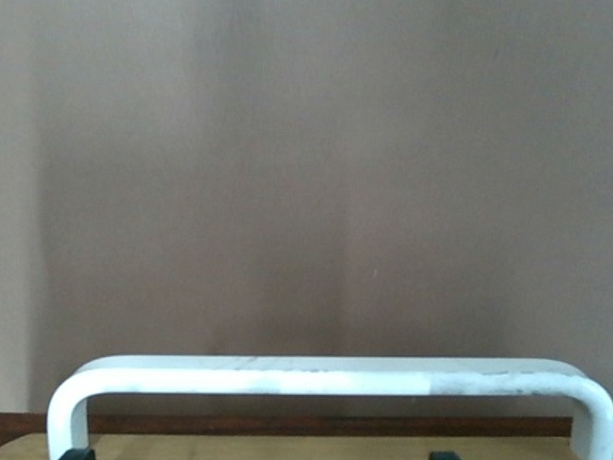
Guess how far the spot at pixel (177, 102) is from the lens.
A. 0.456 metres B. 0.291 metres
B
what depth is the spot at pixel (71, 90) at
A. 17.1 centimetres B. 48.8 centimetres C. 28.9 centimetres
C
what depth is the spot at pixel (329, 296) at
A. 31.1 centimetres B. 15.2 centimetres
A
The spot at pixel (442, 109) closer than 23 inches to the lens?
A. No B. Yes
B
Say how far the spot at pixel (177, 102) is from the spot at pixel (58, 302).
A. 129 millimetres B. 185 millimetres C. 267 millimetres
A
